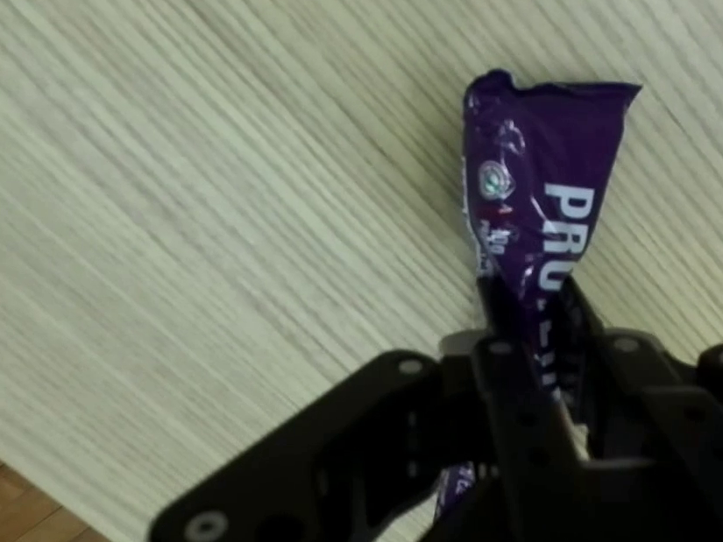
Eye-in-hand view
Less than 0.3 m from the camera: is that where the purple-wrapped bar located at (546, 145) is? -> Yes
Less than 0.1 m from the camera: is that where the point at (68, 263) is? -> No
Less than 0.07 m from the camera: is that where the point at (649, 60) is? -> No
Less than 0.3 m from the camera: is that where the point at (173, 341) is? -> Yes
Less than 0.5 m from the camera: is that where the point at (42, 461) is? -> Yes
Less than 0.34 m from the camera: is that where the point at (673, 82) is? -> Yes
